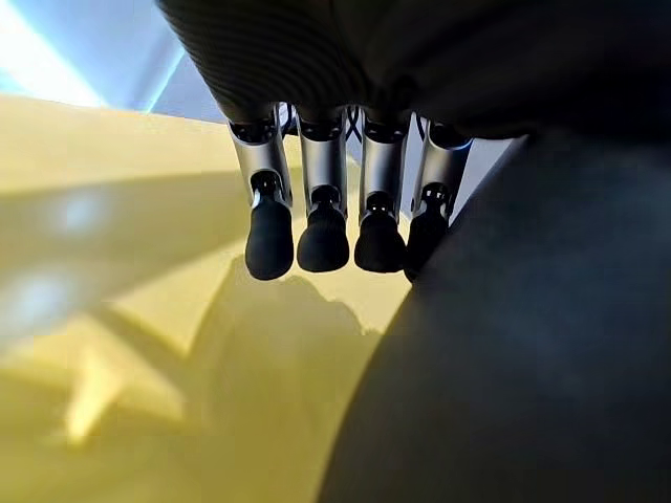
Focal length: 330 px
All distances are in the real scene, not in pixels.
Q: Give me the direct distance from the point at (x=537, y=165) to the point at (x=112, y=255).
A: Around 5.6 inches.
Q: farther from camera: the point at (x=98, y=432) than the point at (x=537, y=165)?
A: Yes.
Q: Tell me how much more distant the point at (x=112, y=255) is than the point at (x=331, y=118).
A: Around 1.0 inches.
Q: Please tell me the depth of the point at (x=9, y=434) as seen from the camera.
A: Around 3.2 inches.
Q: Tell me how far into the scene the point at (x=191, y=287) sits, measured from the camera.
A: Around 5.7 inches.
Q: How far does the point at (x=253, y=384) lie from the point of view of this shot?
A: Around 5.5 inches.
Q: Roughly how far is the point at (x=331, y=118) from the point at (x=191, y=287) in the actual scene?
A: Around 3.7 inches.
